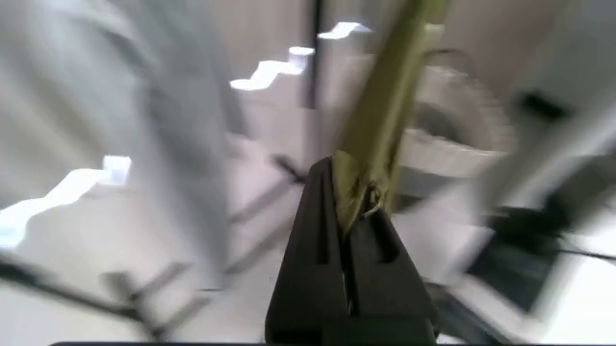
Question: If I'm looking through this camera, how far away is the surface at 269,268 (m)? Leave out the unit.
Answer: 1.06

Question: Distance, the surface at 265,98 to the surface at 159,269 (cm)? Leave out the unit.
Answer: 88

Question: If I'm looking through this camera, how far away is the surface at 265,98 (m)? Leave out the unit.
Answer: 1.50

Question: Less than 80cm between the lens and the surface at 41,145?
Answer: No.

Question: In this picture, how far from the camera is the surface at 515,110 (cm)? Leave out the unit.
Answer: 151

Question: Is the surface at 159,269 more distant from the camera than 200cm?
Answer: No.

